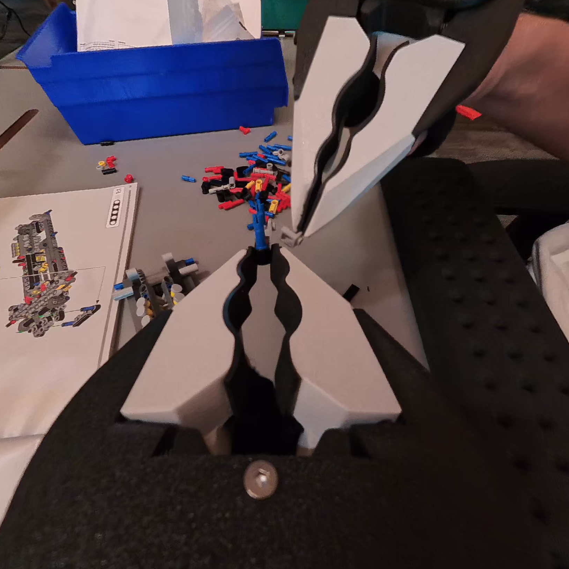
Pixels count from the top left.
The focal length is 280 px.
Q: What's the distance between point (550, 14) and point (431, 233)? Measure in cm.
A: The distance of point (550, 14) from point (431, 233) is about 459.4 centimetres.
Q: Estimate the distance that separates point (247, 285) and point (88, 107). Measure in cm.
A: Measured in 3D, the distance from point (247, 285) to point (88, 107) is 37.6 centimetres.
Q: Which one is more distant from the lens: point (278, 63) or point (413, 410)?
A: As for point (278, 63) and point (413, 410), the farther away is point (278, 63).
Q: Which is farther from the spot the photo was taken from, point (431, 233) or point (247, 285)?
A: Between point (431, 233) and point (247, 285), the object deeper in the scene is point (431, 233).
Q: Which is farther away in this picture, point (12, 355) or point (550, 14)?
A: Of the two, point (12, 355) and point (550, 14), the farther is point (550, 14).
